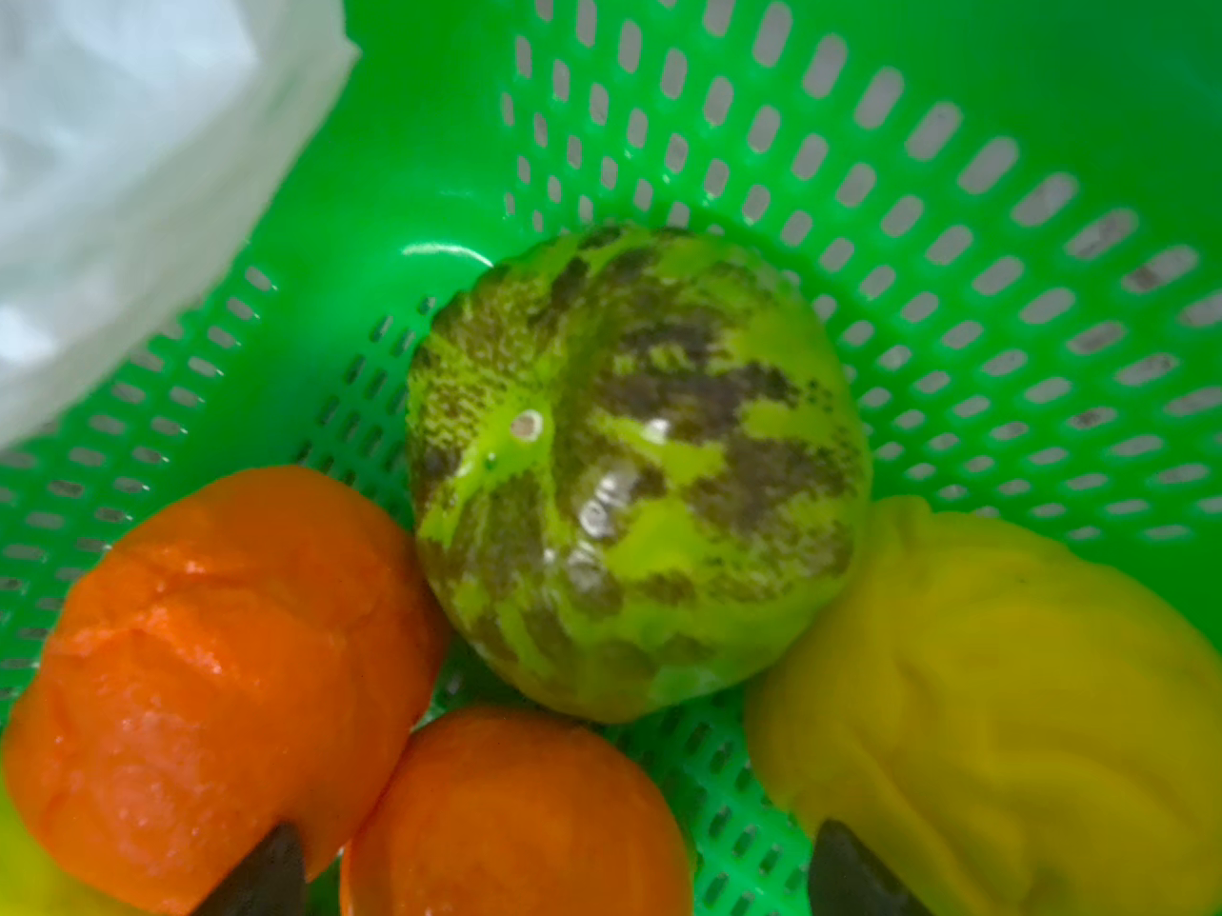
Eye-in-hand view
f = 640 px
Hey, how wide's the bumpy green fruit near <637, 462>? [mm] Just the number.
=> 66
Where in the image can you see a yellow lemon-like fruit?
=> <1013, 759>
